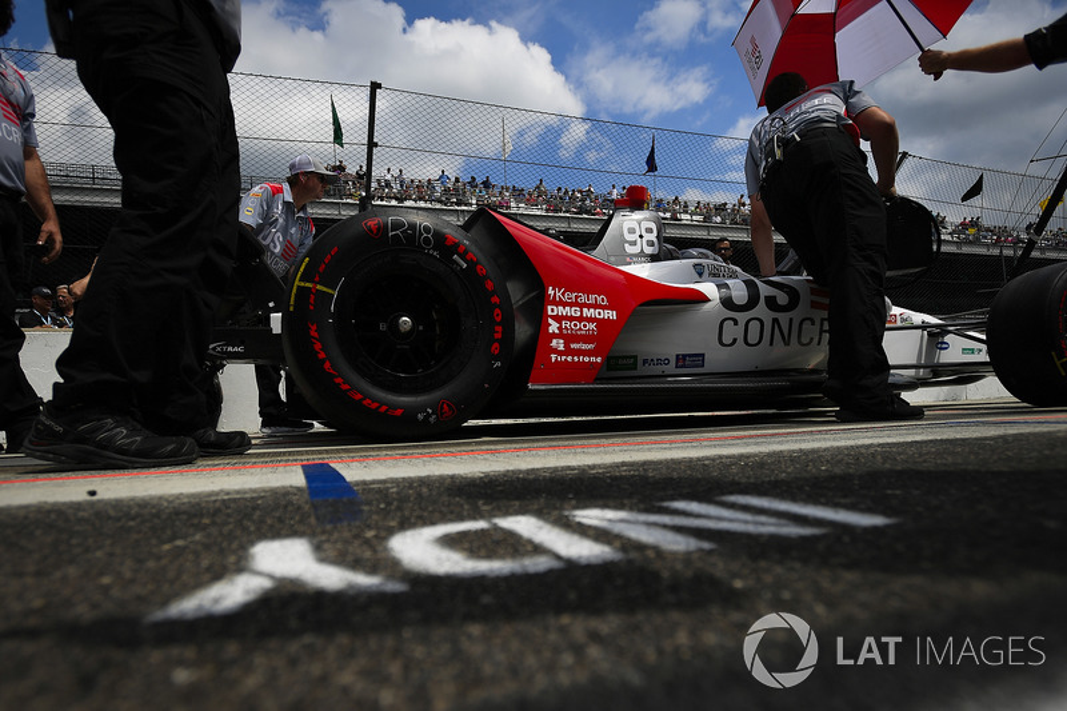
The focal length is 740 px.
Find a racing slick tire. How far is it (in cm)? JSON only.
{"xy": [398, 326], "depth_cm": 206.9}
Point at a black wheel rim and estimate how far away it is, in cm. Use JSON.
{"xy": [406, 323], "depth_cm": 206.6}
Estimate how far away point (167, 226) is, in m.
1.666
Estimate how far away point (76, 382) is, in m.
1.568
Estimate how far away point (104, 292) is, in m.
1.589
